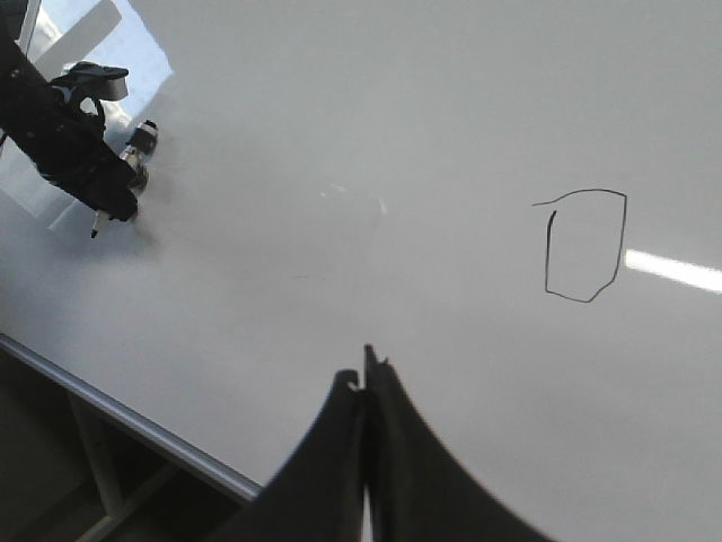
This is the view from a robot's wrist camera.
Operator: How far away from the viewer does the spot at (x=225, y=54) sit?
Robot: Around 57.4cm.
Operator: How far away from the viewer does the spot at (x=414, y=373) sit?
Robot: Around 44.4cm.
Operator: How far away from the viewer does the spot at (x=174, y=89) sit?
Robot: Around 60.3cm.
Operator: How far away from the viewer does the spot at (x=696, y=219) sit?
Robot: Around 37.0cm.
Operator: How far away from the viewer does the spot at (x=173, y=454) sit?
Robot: Around 56.3cm.
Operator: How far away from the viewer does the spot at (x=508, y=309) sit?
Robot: Around 41.8cm.
